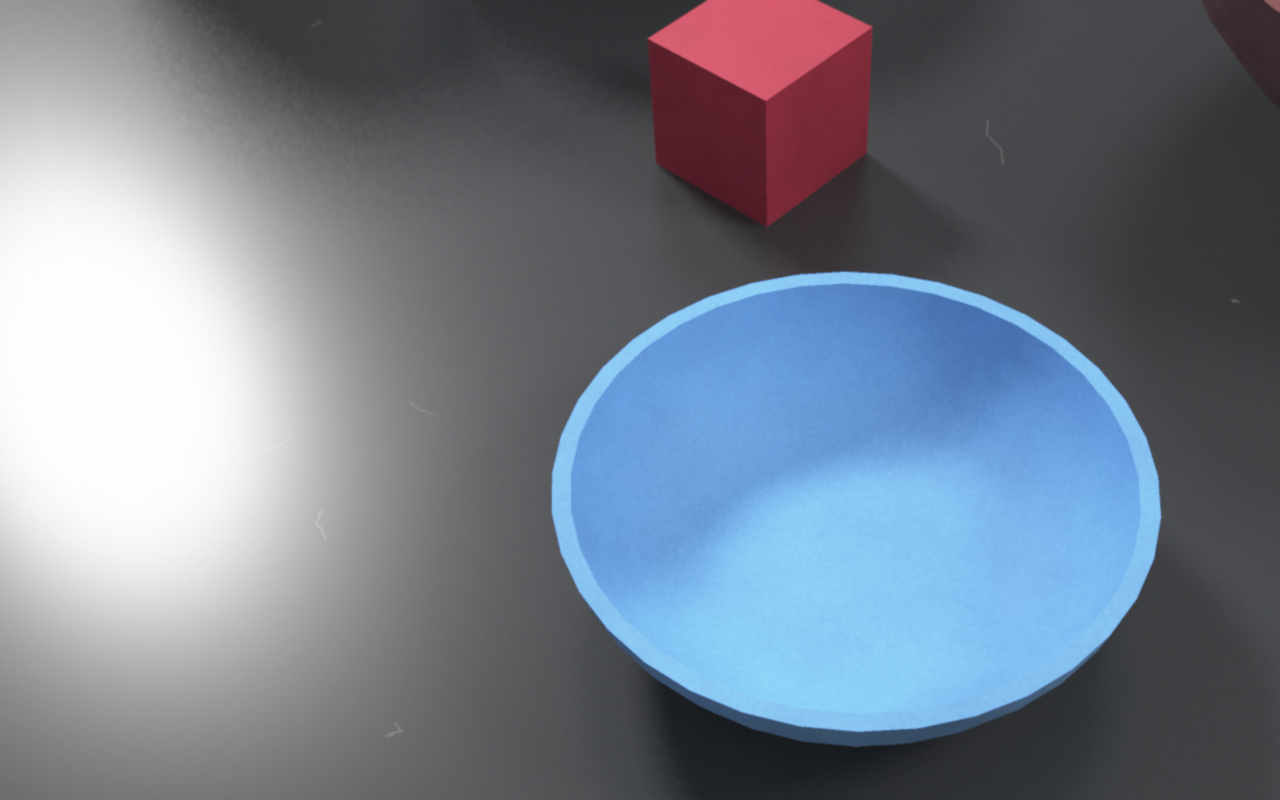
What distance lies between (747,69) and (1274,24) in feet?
0.32

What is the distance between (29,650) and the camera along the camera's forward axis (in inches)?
11.82

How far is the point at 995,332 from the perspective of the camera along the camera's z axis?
1.008ft

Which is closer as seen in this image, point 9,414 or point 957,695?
point 957,695

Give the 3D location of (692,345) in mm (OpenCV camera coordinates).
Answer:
(9, -10, 312)

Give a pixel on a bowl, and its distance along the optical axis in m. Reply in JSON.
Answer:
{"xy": [855, 507], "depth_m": 0.306}

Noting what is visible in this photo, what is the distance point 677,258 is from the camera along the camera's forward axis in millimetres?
359

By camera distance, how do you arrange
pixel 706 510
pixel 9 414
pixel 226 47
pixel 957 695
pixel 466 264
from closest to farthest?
pixel 957 695, pixel 706 510, pixel 9 414, pixel 466 264, pixel 226 47

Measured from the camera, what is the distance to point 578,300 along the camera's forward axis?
1.156 feet

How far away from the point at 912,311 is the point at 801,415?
2.7 centimetres

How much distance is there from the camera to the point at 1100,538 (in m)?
0.28

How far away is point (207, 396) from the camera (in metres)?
0.34

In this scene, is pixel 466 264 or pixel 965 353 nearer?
pixel 965 353

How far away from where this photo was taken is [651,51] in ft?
1.18

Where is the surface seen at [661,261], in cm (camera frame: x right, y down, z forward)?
(0.4, -2.8, 35.9)

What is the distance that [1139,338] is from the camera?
336mm

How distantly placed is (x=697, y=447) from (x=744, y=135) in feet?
0.24

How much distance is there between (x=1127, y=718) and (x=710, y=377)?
9.1 centimetres
